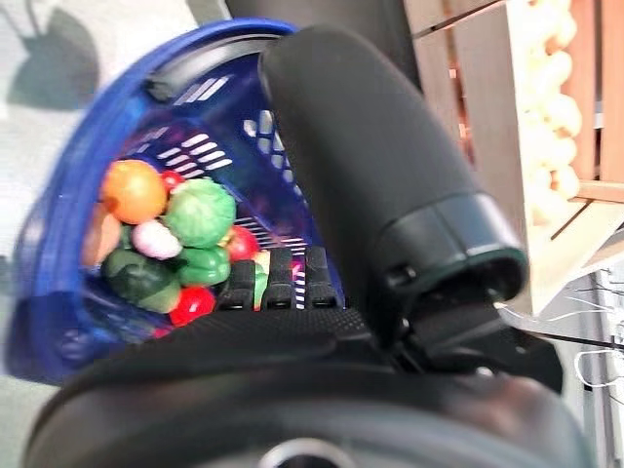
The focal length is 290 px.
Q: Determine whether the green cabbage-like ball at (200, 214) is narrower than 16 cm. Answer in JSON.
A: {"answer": true}
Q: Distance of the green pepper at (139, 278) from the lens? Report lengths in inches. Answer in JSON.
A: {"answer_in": 15.4}
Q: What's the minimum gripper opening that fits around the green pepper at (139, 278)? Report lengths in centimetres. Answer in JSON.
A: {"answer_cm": 6.1}
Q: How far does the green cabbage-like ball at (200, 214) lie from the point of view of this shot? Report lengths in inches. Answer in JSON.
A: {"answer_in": 15.8}
